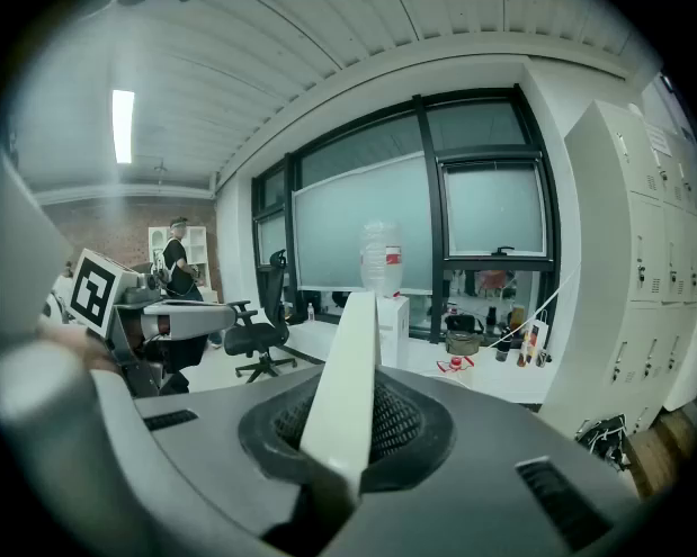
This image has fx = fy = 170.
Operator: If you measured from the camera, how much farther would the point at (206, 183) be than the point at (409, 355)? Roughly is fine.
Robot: The point at (206, 183) sits deeper in the scene than the point at (409, 355), by 4 ft.
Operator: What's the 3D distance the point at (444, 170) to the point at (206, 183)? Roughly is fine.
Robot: A straight line from the point at (444, 170) to the point at (206, 183) would be 13 ft long.
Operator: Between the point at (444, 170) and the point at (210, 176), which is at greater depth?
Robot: When the point at (444, 170) and the point at (210, 176) are compared by camera distance, the farther is the point at (210, 176).
